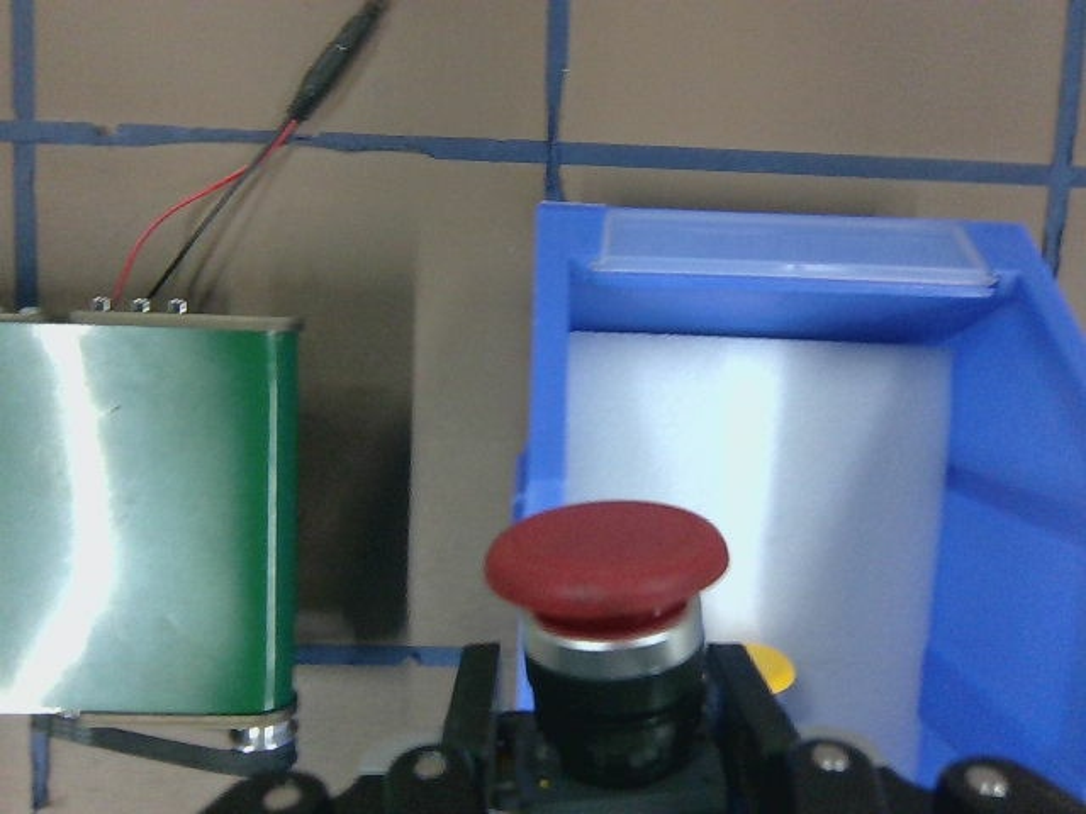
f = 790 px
**Question:** Estimate the distance from the camera to the white foam.
**Answer:** Around 34.7cm

**Question:** I need the length of the red button.
**Answer:** Around 4.0cm

**Question:** How far off is the red button from whoever took this picture?
**Answer:** Around 12.7cm

